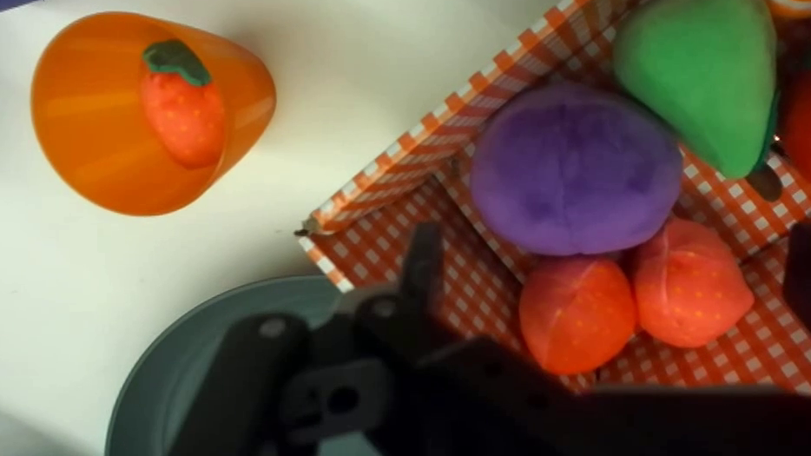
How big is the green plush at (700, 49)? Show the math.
Real size ~ 6.8 cm
Edge pixels: (650, 2), (775, 120)
Apparent size = sqrt((775 - 650)**2 + (120 - 2)**2) = 172 px
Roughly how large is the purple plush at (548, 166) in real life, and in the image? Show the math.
Real size ~ 8.2 cm
Edge pixels: (477, 146), (674, 202)
Apparent size = sqrt((674 - 477)**2 + (202 - 146)**2) = 205 px
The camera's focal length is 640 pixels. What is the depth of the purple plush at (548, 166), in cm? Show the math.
Depth = focal length * real size / apparent size = 640 * 8.2 / 205 = 25.6 cm
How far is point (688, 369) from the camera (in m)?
0.287
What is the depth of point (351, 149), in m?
0.322
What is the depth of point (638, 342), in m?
0.318
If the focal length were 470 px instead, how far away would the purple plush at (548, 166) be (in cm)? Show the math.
Depth = focal length * real size / apparent size = 470 * 8.2 / 205 = 18.8 cm
